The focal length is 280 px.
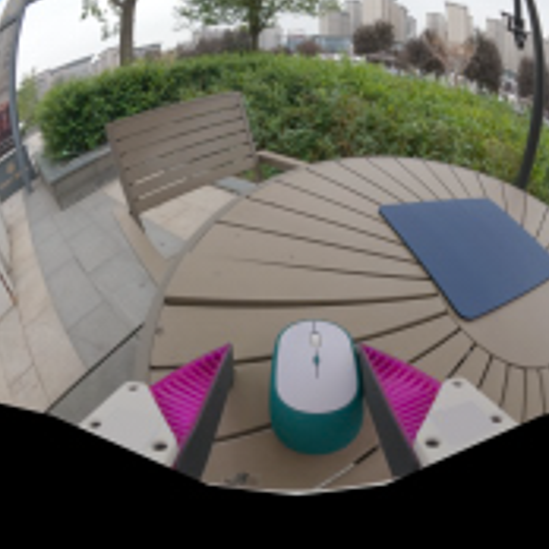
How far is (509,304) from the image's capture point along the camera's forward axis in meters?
0.211

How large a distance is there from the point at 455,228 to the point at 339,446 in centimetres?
30.9

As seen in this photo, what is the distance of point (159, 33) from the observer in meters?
2.830

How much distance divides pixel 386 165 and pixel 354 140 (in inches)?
52.14

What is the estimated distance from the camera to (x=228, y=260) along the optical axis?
288 mm

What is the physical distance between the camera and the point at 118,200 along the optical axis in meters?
2.013

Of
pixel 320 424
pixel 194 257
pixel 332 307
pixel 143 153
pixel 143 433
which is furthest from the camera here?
pixel 143 153

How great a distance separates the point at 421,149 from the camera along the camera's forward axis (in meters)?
1.348

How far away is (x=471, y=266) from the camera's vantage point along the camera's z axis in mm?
253

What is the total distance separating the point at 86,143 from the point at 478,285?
307.7cm

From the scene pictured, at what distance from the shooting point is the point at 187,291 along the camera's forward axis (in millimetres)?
255

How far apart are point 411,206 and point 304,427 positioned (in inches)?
13.08

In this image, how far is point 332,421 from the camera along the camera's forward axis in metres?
0.128

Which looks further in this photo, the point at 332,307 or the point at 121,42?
the point at 121,42

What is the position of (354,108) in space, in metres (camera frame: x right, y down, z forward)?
(0.517, -1.081, 1.522)

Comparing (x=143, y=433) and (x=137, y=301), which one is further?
(x=137, y=301)

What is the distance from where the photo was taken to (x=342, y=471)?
0.444 feet

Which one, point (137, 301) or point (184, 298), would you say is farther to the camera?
point (137, 301)

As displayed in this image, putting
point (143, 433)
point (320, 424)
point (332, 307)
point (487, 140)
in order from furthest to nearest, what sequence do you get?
point (487, 140) → point (332, 307) → point (320, 424) → point (143, 433)

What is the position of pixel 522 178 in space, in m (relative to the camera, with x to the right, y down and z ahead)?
(0.853, -0.307, 0.610)

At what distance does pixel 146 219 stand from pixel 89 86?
1.670m

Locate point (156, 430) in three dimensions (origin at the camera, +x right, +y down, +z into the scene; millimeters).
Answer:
(-41, 54, 77)

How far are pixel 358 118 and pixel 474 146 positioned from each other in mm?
780
